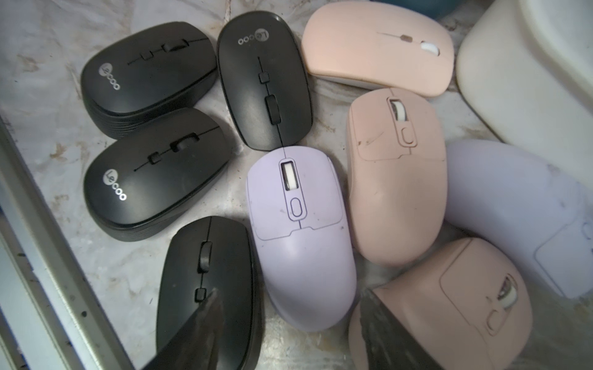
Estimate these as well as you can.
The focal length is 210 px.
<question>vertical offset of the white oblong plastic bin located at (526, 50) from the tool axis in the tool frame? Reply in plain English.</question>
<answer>The up/down offset of the white oblong plastic bin located at (526, 50) from the tool axis, in the gripper frame, is 0.098 m up.</answer>
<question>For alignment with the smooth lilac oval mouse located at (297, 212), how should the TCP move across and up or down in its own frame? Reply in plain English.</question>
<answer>To center the smooth lilac oval mouse located at (297, 212) on the tool axis, the gripper moves 0.002 m right and 0.023 m up.</answer>
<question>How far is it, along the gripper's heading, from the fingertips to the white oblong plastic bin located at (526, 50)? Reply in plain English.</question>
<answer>The white oblong plastic bin located at (526, 50) lies ahead of the gripper tips, along the gripper axis, by 0.069 m.</answer>
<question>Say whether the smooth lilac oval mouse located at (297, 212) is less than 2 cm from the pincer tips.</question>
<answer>No</answer>
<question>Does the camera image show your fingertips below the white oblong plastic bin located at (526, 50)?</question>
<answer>Yes.</answer>
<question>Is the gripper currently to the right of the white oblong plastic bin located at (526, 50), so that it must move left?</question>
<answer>No</answer>
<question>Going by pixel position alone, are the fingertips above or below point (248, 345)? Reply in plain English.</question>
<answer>In the 2D image, the fingertips are above point (248, 345).</answer>
